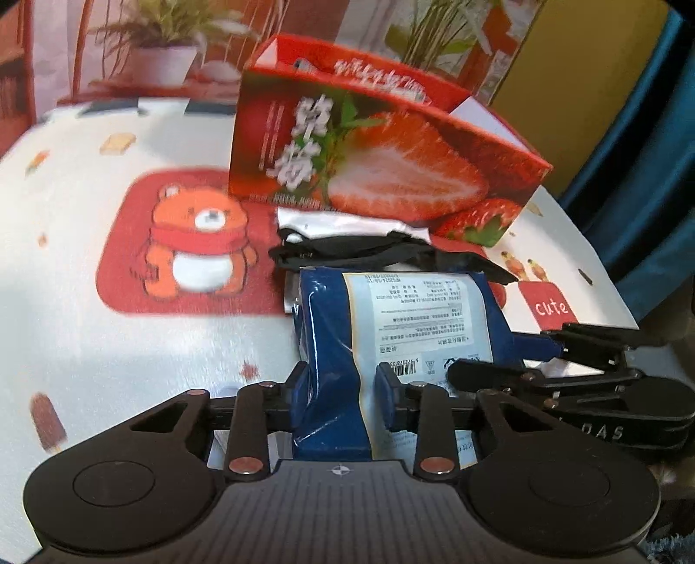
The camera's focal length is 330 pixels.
- the blue package located at (391, 329) z-depth: 16.6 centimetres
- distance to the red strawberry-printed cardboard box located at (373, 160) minus distance to the point at (114, 444): 20.4 centimetres
- dist the blue package located at (391, 329) to the point at (256, 128): 18.7 centimetres
- the point at (464, 86) depth: 58.0 centimetres
- the point at (496, 397) depth: 8.7 centimetres
- camera range to the point at (256, 128): 22.8 centimetres
- depth to the point at (361, 448): 13.9 centimetres
